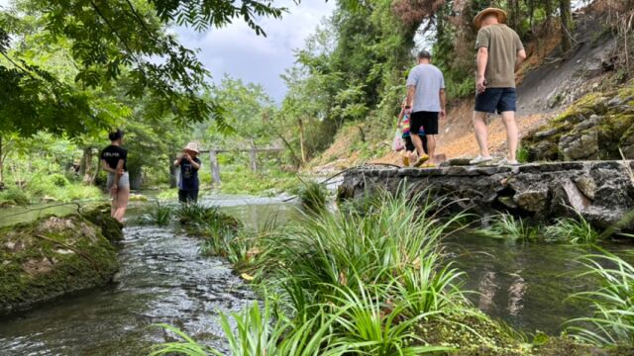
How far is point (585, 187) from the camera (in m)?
4.07
